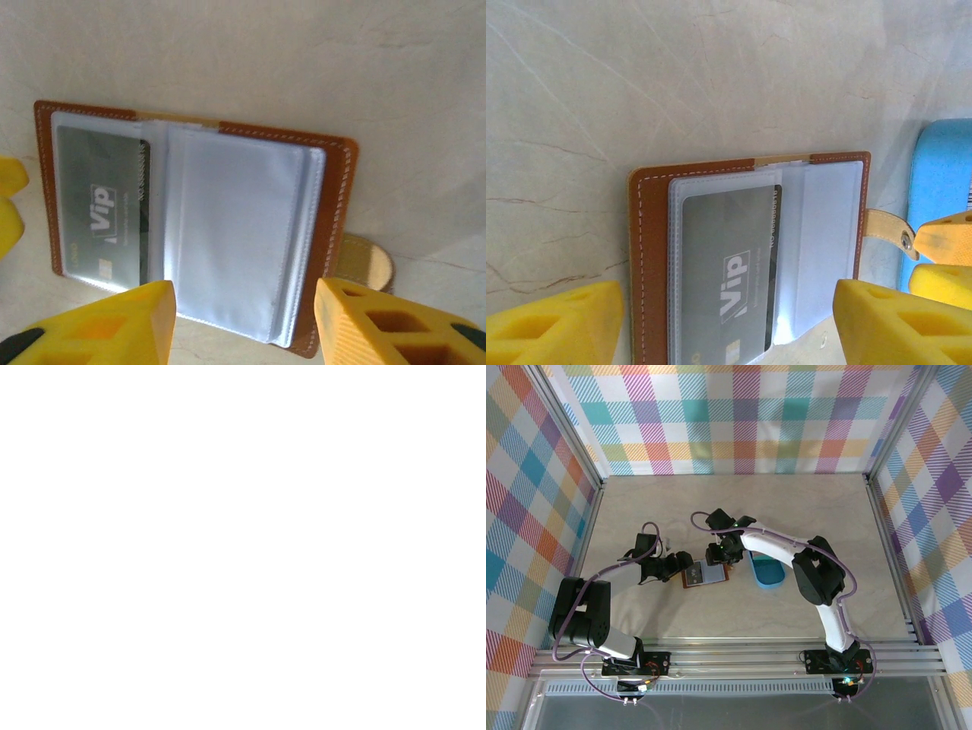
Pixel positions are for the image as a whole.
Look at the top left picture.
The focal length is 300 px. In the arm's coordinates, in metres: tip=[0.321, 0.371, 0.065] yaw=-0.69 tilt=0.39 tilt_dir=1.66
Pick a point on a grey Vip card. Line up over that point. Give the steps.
Grey Vip card: pixel (98, 205)
Where the gripper would land: (269, 247)
Error right in the image ≈ -0.089 m
Error up in the image ≈ 0.013 m
Image right, in the arm's axes = (cos(yaw), sin(yaw)) = (cos(-0.69), sin(-0.69)) = (0.771, -0.637)
Image up, in the arm's axes = (-sin(yaw), cos(yaw)) = (0.637, 0.771)
Move = error right × image right + error up × image up = -0.089 × (0.771, -0.637) + 0.013 × (0.637, 0.771) = (-0.060, 0.067) m
Target = tip + move = (0.321, 0.371) + (-0.060, 0.067) = (0.261, 0.438) m
Length of the move = √((-0.060)² + 0.067²) = 0.090 m
Lined up before the move (within 0.02 m)? 0.090 ≥ 0.02, so no
